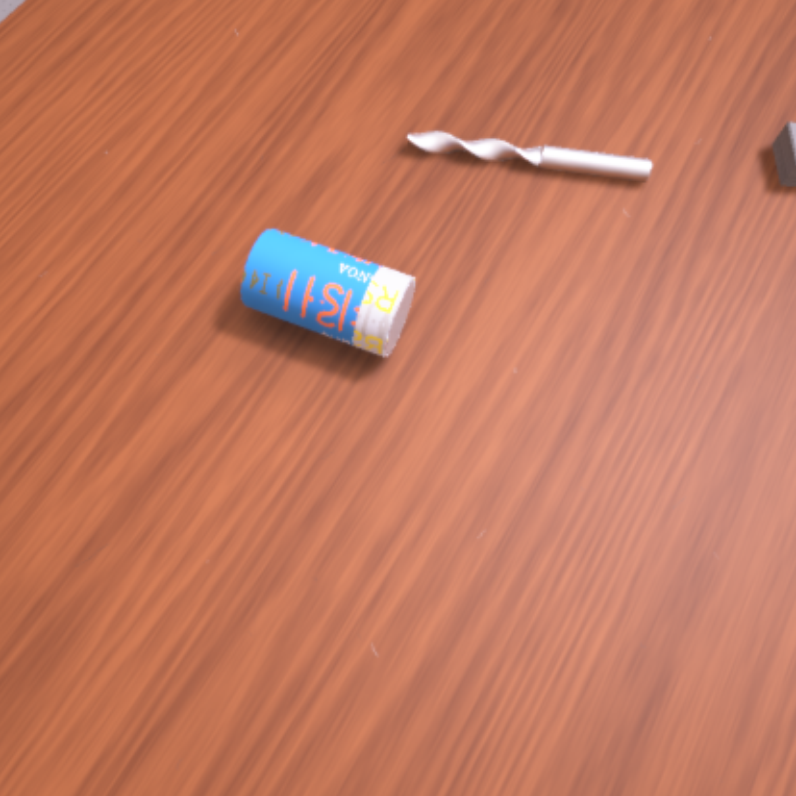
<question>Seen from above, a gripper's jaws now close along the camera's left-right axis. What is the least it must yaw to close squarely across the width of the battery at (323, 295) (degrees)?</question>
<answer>around 71°</answer>
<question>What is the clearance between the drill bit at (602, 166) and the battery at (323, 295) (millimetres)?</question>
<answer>around 73 mm</answer>
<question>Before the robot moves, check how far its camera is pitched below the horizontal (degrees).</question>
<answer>around 68°</answer>
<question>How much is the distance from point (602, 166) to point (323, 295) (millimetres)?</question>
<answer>around 144 mm</answer>
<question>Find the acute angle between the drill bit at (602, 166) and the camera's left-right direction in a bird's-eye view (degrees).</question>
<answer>around 9°</answer>
